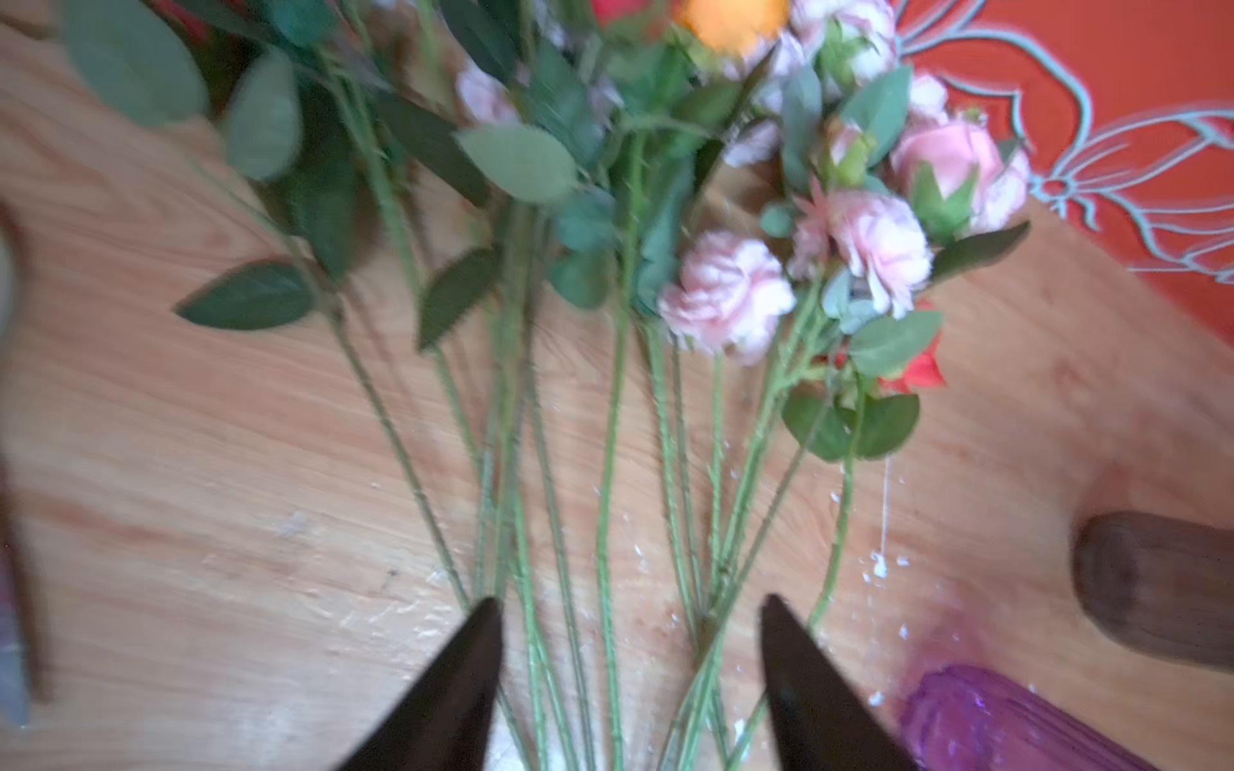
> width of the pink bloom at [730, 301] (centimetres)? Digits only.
6.1
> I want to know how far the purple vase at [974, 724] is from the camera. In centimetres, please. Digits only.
25.5
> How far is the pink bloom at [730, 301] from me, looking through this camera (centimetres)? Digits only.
22.4
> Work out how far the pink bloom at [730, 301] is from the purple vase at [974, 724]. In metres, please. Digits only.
0.277
